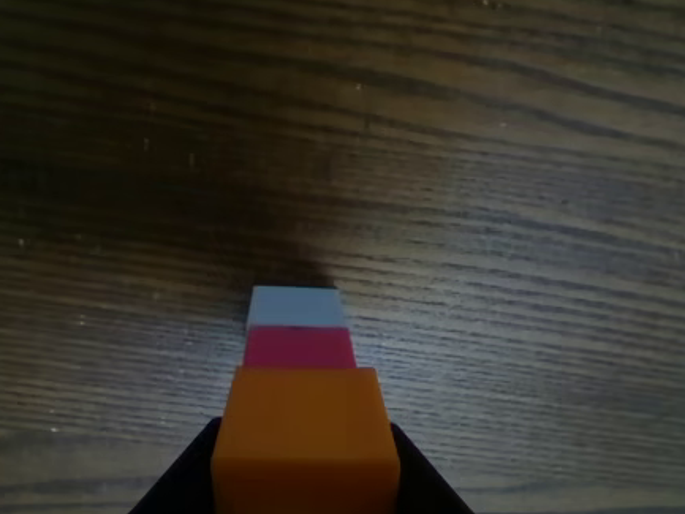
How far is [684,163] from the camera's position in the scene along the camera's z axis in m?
0.16

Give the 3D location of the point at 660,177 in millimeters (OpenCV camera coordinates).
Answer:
(92, -23, 157)

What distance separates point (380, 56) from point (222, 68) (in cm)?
4.3

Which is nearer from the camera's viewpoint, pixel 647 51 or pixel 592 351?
pixel 647 51

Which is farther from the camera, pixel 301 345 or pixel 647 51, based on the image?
pixel 647 51

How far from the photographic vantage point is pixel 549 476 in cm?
18.5

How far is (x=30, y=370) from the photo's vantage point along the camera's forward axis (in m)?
0.15

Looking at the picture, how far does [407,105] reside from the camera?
14.4 centimetres

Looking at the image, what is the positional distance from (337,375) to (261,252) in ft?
0.20

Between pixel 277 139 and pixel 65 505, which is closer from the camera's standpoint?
pixel 277 139

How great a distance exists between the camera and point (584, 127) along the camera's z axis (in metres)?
0.15

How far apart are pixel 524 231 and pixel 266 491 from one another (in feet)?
0.37

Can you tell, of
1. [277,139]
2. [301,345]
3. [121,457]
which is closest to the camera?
[301,345]

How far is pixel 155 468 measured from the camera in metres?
0.17

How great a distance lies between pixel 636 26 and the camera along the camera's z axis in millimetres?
144

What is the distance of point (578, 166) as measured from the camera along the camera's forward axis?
0.504 ft

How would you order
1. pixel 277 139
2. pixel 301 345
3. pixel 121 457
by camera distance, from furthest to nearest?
pixel 121 457 → pixel 277 139 → pixel 301 345

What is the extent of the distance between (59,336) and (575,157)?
16.4 centimetres

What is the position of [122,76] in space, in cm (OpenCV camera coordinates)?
(-5.9, -4.9, 13.4)

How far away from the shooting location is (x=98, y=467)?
6.59 inches

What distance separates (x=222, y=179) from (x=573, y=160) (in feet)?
0.33

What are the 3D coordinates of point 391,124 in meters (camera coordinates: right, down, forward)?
(0.013, -0.037, 0.145)
